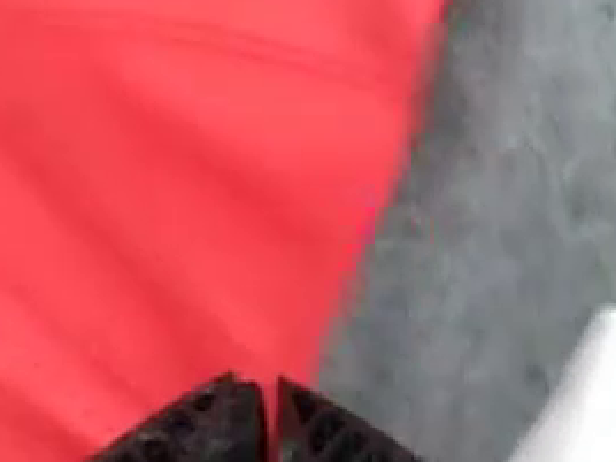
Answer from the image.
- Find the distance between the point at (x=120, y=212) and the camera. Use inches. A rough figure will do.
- 9 inches
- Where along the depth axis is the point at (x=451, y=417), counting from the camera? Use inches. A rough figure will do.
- 10 inches
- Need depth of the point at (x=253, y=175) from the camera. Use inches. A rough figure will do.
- 9 inches
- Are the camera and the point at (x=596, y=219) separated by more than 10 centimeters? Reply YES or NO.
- YES
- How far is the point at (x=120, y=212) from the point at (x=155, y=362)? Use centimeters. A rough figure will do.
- 3 centimeters
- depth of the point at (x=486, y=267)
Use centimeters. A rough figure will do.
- 25 centimeters
